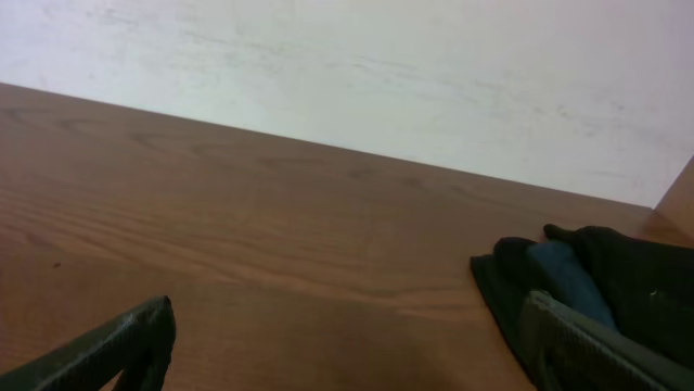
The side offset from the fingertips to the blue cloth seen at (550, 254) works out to 0.234 metres to the right.
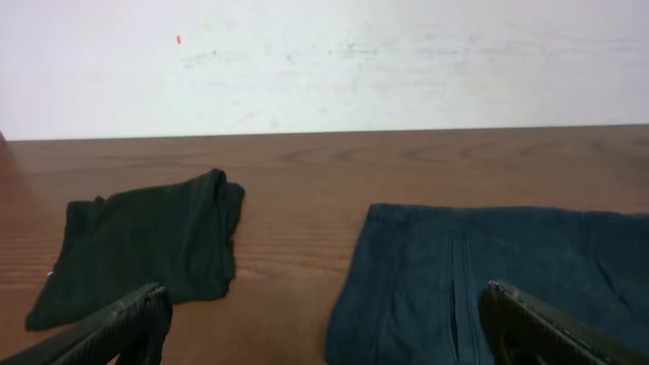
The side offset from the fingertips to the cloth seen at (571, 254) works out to 0.248 metres to the right.
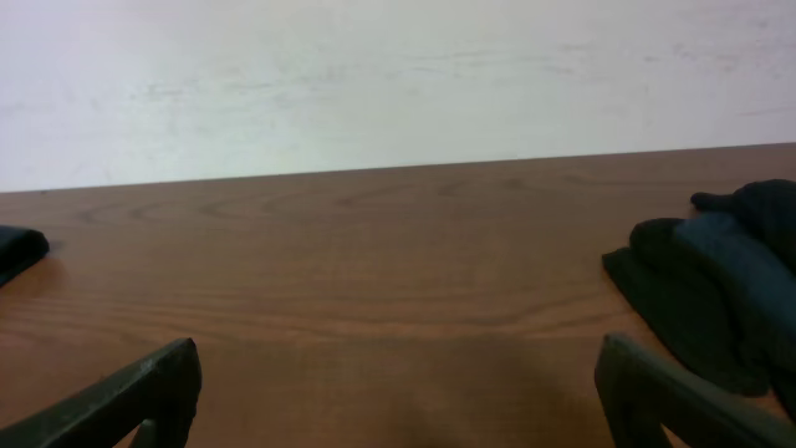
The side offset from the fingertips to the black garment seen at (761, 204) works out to 0.318 metres to the right.
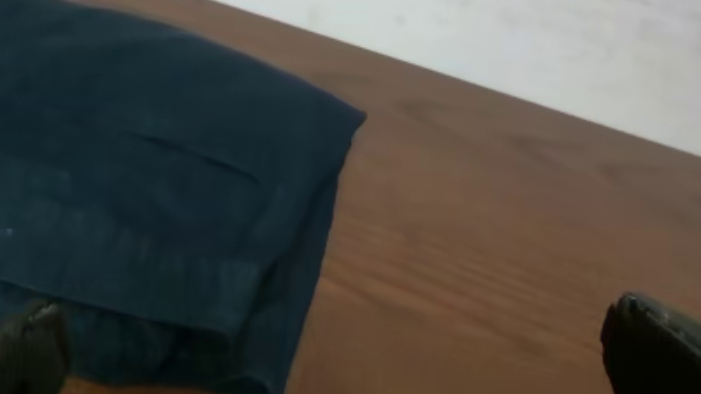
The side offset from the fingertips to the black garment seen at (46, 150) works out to 0.143 metres to the left.
